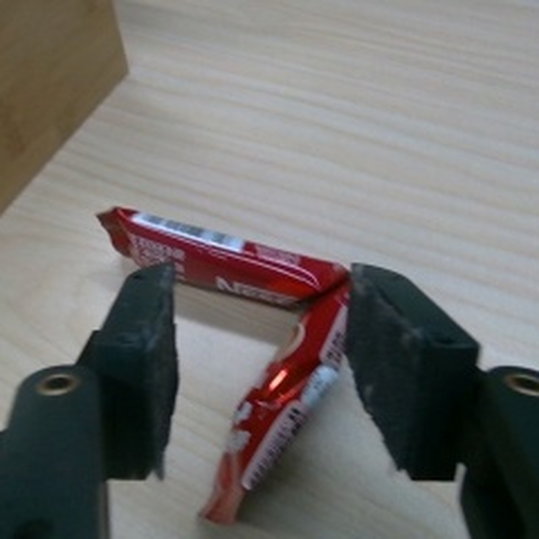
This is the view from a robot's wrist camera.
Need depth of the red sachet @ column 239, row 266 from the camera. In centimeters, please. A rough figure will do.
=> Around 14 cm.
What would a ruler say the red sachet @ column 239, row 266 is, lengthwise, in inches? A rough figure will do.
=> Looks like 3 in.
